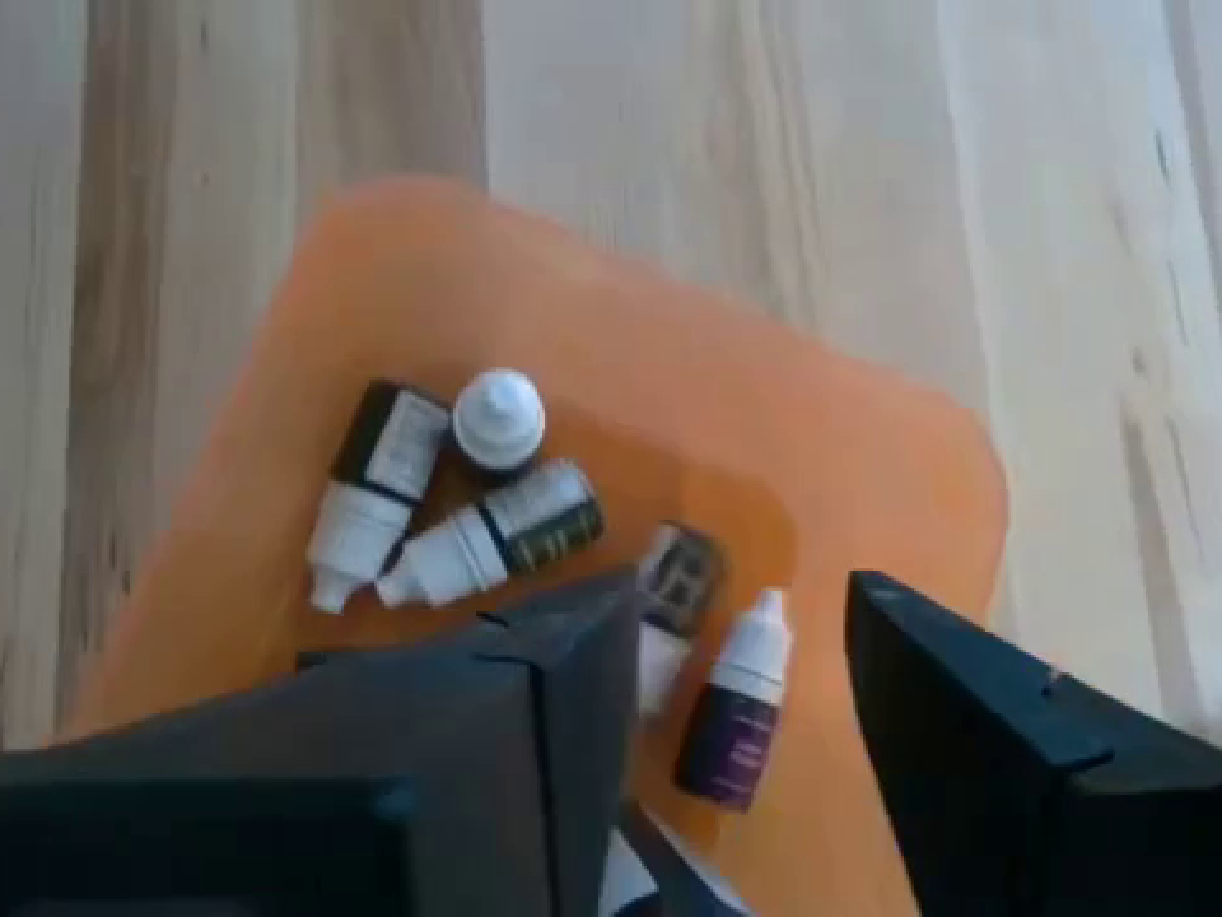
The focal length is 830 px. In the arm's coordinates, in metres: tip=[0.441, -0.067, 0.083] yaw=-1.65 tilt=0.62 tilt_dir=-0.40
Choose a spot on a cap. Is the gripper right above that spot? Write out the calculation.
Cap: at (497, 421)
Where the gripper would land: (643, 622)
Gap right in the image ≈ -0.035 m
Gap up in the image ≈ 0.034 m
Image right, in the arm's axes = (cos(yaw), sin(yaw)) = (cos(-1.65), sin(-1.65)) = (-0.079, -0.997)
Image up, in the arm's axes = (-sin(yaw), cos(yaw)) = (0.997, -0.079)
Move = gap right · image right + gap up · image up = -0.035 · (-0.079, -0.997) + 0.034 · (0.997, -0.079) = (0.037, 0.032) m
New position = tip + move = (0.441, -0.067) + (0.037, 0.032) = (0.478, -0.035) m
Distance to move = √(0.037² + 0.032²) = 0.049 m
Lined up (within 0.02 m)? 0.049 ≥ 0.02, so no
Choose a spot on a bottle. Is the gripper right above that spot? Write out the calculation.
Bottle: at (400, 421)
Where the gripper would land: (643, 622)
Gap right in the image ≈ -0.053 m
Gap up in the image ≈ 0.036 m
Image right, in the arm's axes = (cos(yaw), sin(yaw)) = (cos(-1.65), sin(-1.65)) = (-0.079, -0.997)
Image up, in the arm's axes = (-sin(yaw), cos(yaw)) = (0.997, -0.079)
Move = gap right · image right + gap up · image up = -0.053 · (-0.079, -0.997) + 0.036 · (0.997, -0.079) = (0.040, 0.050) m
New position = tip + move = (0.441, -0.067) + (0.040, 0.050) = (0.481, -0.017) m
Distance to move = √(0.040² + 0.050²) = 0.064 m
Lined up (within 0.02 m)? 0.064 ≥ 0.02, so no
